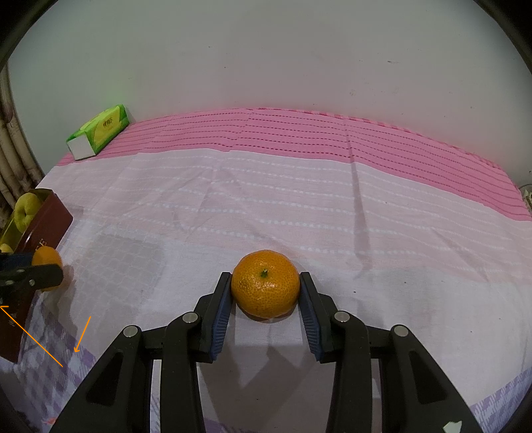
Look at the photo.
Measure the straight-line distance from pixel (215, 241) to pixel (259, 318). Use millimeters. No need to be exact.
~66 millimeters
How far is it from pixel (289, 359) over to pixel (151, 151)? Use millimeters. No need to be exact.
~298 millimeters
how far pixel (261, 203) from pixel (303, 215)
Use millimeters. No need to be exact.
~37 millimeters
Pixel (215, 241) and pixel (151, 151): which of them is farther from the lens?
pixel (151, 151)
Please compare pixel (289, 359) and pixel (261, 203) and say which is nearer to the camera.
pixel (289, 359)
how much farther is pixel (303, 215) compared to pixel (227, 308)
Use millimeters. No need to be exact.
~63 millimeters
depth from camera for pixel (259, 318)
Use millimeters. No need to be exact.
~112 millimeters
